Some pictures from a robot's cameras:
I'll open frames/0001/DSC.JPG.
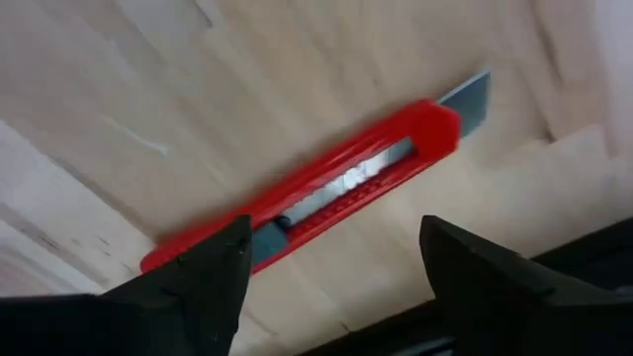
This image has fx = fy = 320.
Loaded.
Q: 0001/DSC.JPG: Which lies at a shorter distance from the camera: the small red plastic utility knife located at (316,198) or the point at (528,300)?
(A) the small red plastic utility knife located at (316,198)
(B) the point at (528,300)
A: (B) the point at (528,300)
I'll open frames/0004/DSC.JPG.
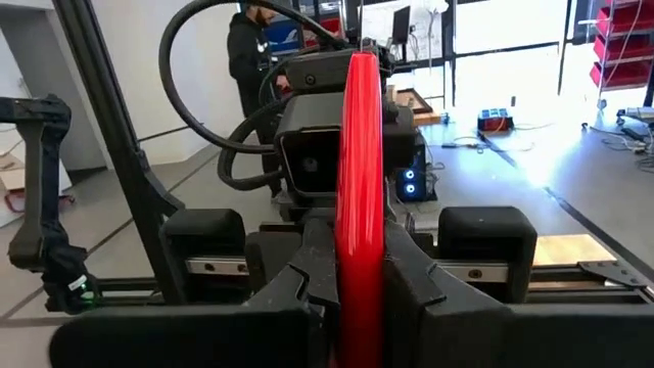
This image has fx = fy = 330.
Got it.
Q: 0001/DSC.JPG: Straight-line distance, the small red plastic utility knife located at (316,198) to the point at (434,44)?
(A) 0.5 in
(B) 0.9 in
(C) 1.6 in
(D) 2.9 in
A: (D) 2.9 in
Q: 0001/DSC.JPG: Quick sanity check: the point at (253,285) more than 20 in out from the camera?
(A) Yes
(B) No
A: (B) No
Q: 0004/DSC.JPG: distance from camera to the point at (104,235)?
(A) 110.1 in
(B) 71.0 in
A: (A) 110.1 in
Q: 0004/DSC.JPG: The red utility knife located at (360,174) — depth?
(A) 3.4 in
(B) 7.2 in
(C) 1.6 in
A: (A) 3.4 in
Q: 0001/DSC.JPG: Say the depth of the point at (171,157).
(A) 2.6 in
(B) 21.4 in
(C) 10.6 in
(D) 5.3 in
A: (D) 5.3 in
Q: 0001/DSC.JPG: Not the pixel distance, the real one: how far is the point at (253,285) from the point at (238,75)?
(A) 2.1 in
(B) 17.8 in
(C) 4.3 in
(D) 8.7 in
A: (C) 4.3 in
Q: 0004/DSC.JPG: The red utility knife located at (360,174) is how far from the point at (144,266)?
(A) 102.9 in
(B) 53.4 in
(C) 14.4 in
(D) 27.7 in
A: (A) 102.9 in
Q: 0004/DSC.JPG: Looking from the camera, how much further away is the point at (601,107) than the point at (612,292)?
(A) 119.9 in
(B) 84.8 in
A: (A) 119.9 in
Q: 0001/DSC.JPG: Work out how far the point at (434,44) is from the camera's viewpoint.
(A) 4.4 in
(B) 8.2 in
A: (A) 4.4 in
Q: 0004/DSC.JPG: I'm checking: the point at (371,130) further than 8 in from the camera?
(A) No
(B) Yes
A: (A) No
